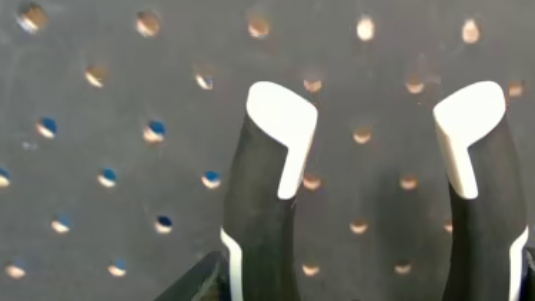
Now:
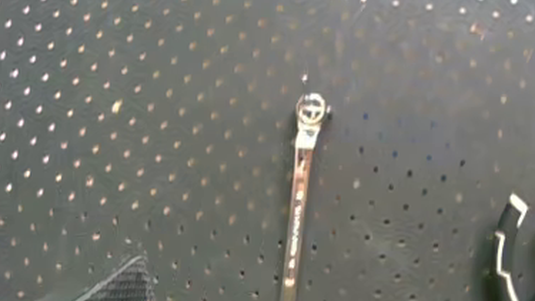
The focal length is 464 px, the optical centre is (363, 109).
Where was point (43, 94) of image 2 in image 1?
out of view
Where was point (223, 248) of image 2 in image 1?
out of view
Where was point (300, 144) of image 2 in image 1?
out of view
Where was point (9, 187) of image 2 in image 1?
out of view
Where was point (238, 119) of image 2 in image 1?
out of view
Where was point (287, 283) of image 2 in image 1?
out of view
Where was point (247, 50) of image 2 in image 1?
out of view
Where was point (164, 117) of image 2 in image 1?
out of view
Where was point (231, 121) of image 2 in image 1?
out of view
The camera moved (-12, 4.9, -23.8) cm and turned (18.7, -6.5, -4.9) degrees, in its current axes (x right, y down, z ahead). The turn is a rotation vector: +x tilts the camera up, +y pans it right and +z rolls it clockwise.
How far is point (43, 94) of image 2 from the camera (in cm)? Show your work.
Same point in image 1: out of view, so can't triangulate
Estimated depth ≈ 36.2 cm
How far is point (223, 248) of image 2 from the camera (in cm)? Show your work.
Same point in image 1: out of view, so can't triangulate
Estimated depth ≈ 34.8 cm
